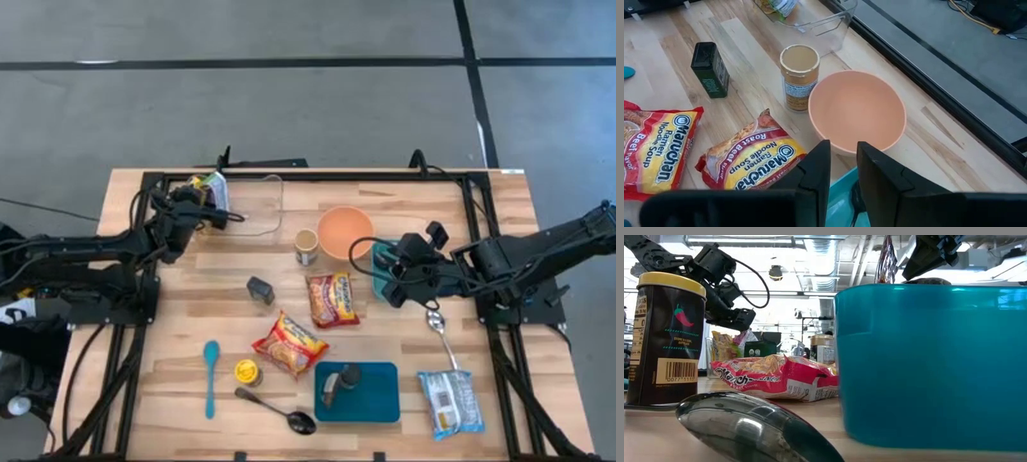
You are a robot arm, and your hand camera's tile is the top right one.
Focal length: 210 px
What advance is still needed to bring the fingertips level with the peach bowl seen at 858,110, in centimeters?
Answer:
25.6
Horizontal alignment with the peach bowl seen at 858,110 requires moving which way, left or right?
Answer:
right
